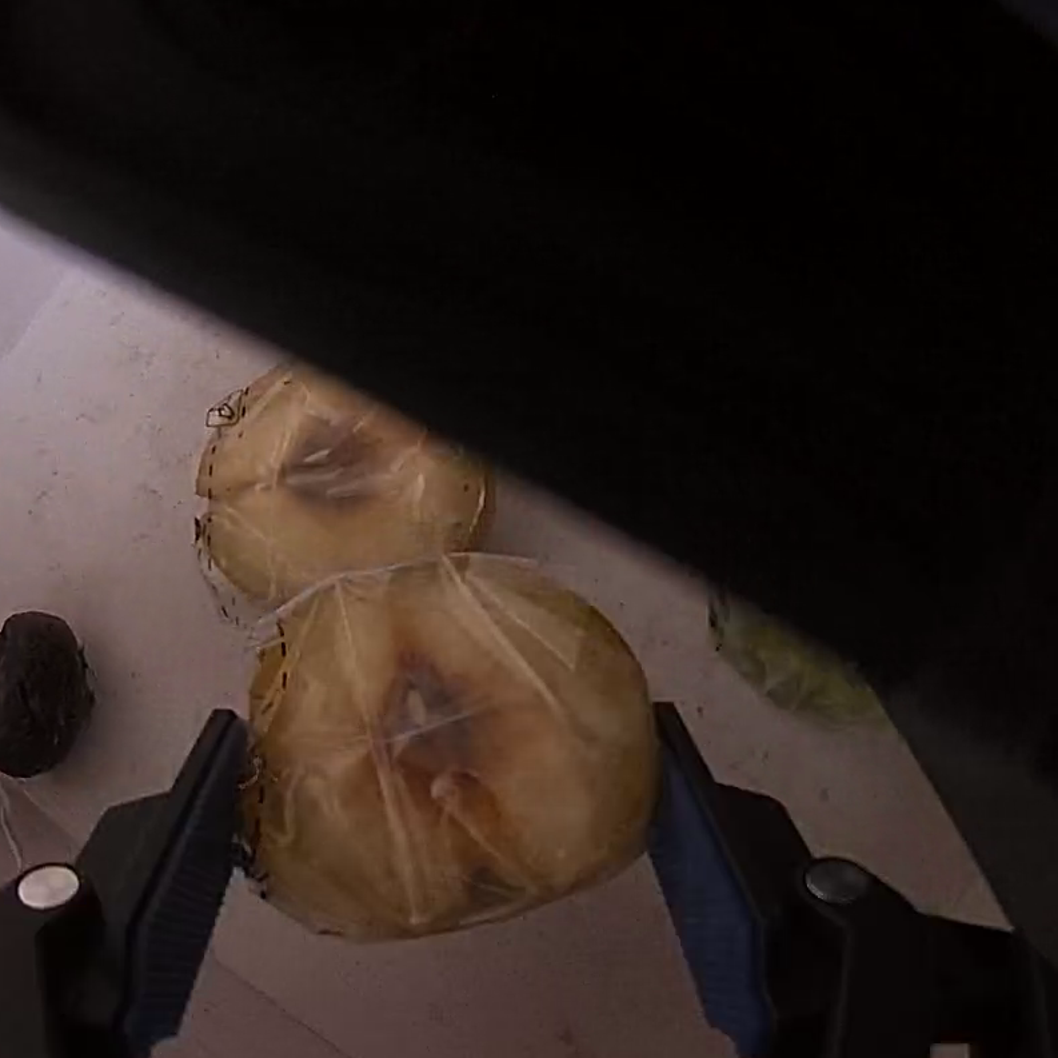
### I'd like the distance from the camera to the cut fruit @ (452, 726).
About 11 centimetres.

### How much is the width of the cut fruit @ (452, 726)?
About 6 centimetres.

